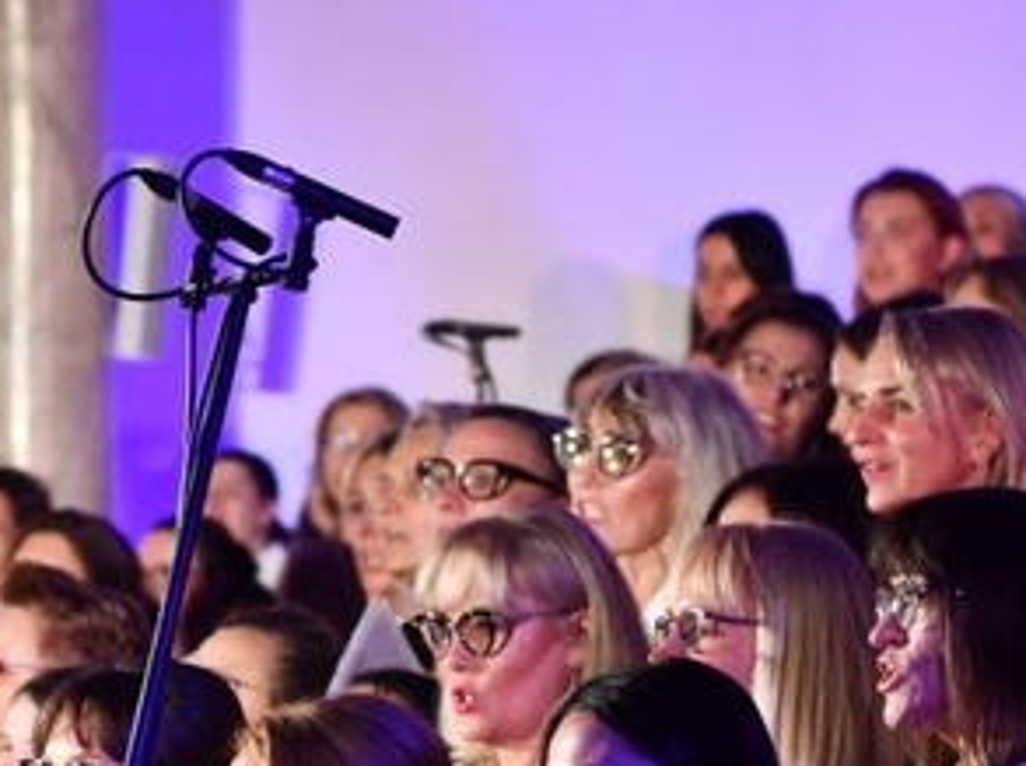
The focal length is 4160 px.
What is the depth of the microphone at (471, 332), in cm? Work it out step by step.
Opposite edges: (421, 332), (522, 332)
True size across the view ~ 21.5 cm
Size in pixels = 522 - 421 = 101 px
Depth = focal length * true size / size in pixels = 4160 * 21.5 / 101 = 885.5 cm
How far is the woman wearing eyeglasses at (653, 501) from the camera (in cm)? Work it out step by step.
Opposite edges: (722, 376), (597, 535)
True size across the view ~ 25.4 cm
Size in pixels = sqrt((722 - 597)**2 + (535 - 376)**2) = 202 px
Depth = focal length * true size / size in pixels = 4160 * 25.4 / 202 = 523.1 cm
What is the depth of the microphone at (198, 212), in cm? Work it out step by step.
Opposite edges: (150, 170), (258, 256)
True size across the view ~ 11.3 cm
Size in pixels = sqrt((258 - 150)**2 + (256 - 170)**2) = 138 px
Depth = focal length * true size / size in pixels = 4160 * 11.3 / 138 = 340.6 cm
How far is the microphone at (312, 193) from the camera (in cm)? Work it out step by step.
Opposite edges: (224, 158), (394, 235)
True size across the view ~ 15.0 cm
Size in pixels = sqrt((394 - 224)**2 + (235 - 158)**2) = 187 px
Depth = focal length * true size / size in pixels = 4160 * 15.0 / 187 = 333.7 cm
